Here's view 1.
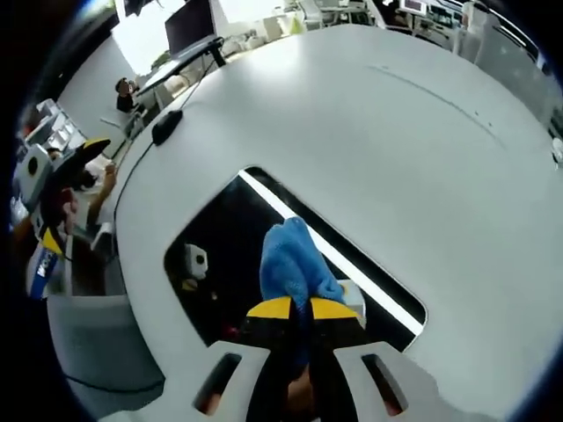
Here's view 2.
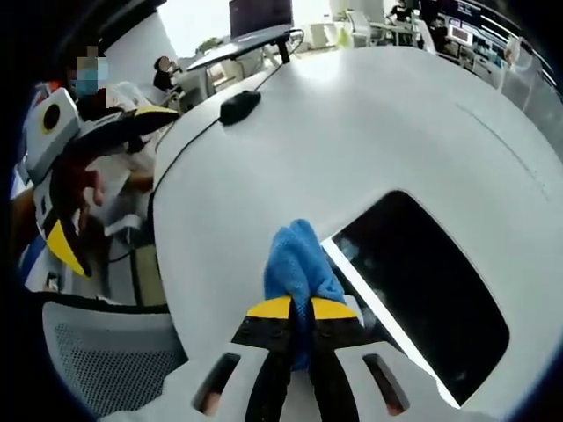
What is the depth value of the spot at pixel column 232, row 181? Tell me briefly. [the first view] Estimated at 19.4 centimetres.
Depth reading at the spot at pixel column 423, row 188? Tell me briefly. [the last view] Around 15.5 centimetres.
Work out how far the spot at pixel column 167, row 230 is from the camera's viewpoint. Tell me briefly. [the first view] Close to 19.7 centimetres.
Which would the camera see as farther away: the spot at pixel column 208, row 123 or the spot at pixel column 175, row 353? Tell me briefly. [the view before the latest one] My answer is the spot at pixel column 208, row 123.
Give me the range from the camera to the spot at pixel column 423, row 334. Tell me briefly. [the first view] About 9.7 centimetres from the camera.
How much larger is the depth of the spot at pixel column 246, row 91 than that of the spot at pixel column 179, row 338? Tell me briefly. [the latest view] The spot at pixel column 246, row 91 sits 15.8 centimetres further back.
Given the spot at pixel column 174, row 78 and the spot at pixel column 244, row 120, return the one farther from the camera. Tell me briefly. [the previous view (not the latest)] The farther one is the spot at pixel column 174, row 78.
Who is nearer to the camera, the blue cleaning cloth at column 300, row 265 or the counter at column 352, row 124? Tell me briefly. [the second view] The blue cleaning cloth, it seems.
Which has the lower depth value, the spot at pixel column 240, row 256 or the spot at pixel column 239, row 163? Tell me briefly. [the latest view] The spot at pixel column 240, row 256, it seems.
